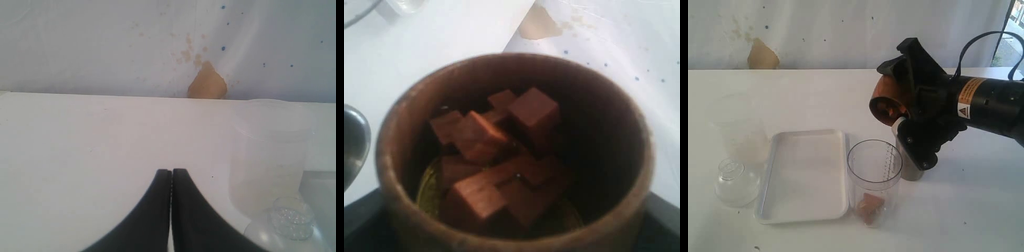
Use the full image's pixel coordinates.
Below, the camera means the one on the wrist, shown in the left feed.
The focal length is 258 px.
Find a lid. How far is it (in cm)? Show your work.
Location: (288, 223)
Edges: (278, 198), (306, 238)
Size in the image = √((306 − 278)² + (238 − 198)²) = 49 px
Physical size ≈ 5.1 cm
Distance from the camera = focal length × physical size / size in the image = 258 × 5.1 / 49 = 26.9 cm
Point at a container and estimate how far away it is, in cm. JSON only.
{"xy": [270, 152], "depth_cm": 29.4}
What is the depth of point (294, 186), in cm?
32.8
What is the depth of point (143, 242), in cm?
6.3
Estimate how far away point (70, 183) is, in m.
0.422
